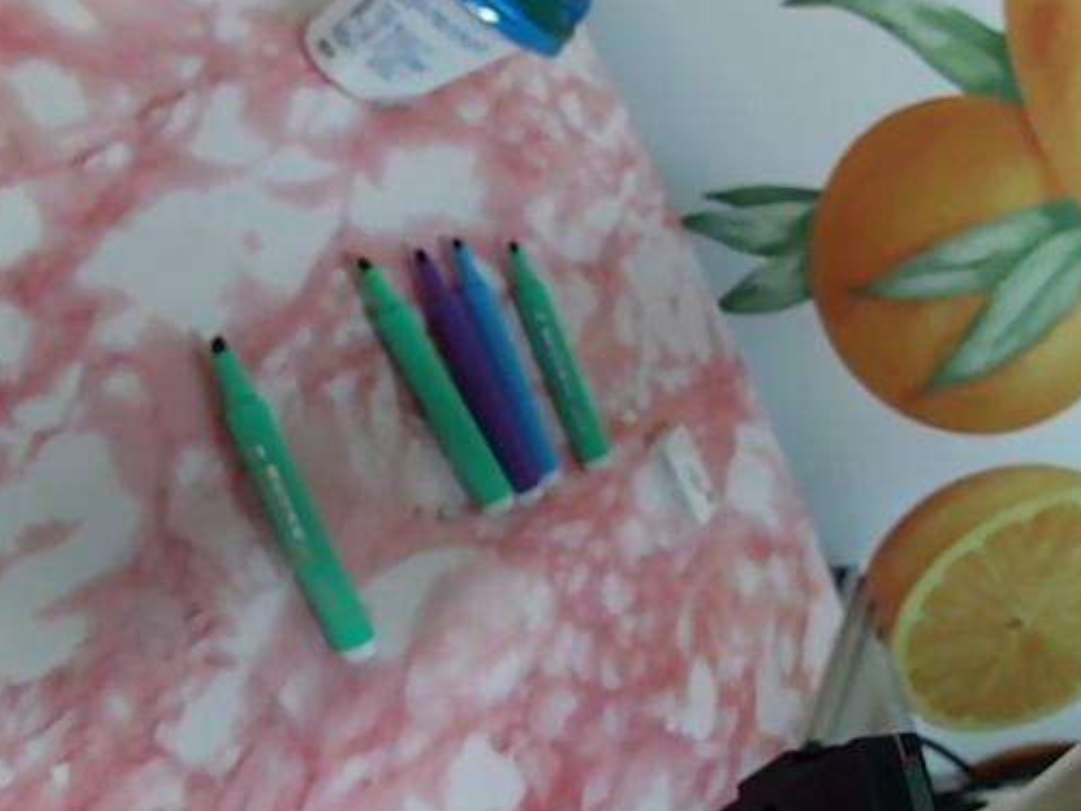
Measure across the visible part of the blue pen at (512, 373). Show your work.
Real size ≈ 12.0 cm
Edge pixels: (453, 240), (558, 475)
Size in pixels = √((558 − 453)² + (475 − 240)²) = 257 px
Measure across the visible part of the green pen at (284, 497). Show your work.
Real size ≈ 12.2 cm
Edge pixels: (211, 342), (361, 658)
Size in pixels = √((361 − 211)² + (658 − 342)²) = 350 px
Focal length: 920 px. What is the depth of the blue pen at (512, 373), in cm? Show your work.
Depth = focal length × real size ÷ size in pixels = 920 × 12.0 ÷ 257 = 43.0 cm
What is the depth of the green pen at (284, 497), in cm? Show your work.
Depth = focal length × real size ÷ size in pixels = 920 × 12.2 ÷ 350 = 32.1 cm
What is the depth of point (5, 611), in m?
0.227
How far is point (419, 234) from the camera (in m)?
0.419
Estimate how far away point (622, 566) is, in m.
0.475
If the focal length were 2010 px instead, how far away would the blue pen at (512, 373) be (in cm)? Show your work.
Depth = focal length × real size ÷ size in pixels = 2010 × 12.0 ÷ 257 = 93.9 cm
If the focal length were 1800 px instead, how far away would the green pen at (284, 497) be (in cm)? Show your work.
Depth = focal length × real size ÷ size in pixels = 1800 × 12.2 ÷ 350 = 62.7 cm
